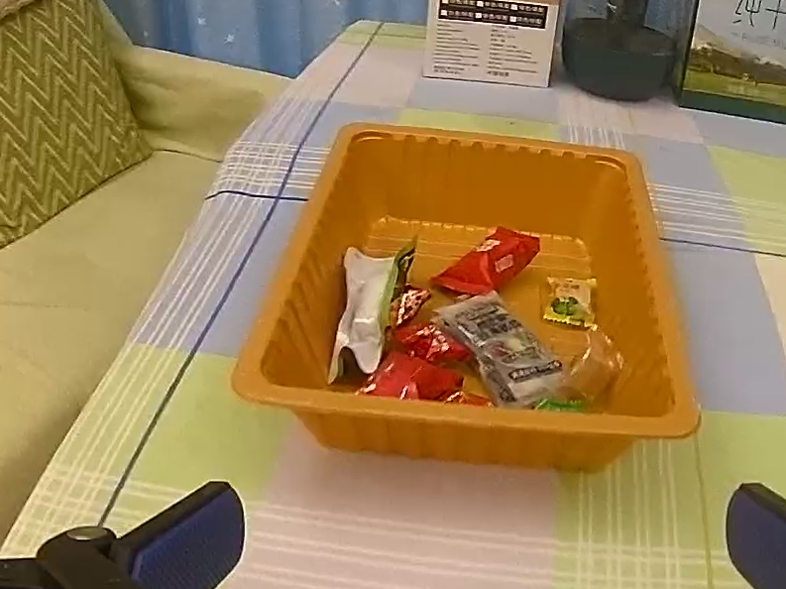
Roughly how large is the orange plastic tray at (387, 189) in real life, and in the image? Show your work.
True span ~ 21.6 cm
Edge pixels: (275, 279), (679, 316)
Span in the image = sqrt((679 - 275)**2 + (316 - 279)**2) = 406 px
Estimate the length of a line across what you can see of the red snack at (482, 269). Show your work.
True span ~ 6.1 cm
Edge pixels: (455, 292), (527, 234)
Span in the image = sqrt((527 - 455)**2 + (292 - 234)**2) = 92 px
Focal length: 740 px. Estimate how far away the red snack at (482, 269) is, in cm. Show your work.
Distance = focal length * true span / span in the image = 740 * 6.1 / 92 = 49.1 cm
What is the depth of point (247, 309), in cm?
45.6
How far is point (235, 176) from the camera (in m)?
0.57
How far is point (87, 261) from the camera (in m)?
0.99
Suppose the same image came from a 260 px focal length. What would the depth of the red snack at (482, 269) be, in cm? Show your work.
Distance = focal length * true span / span in the image = 260 * 6.1 / 92 = 17.2 cm
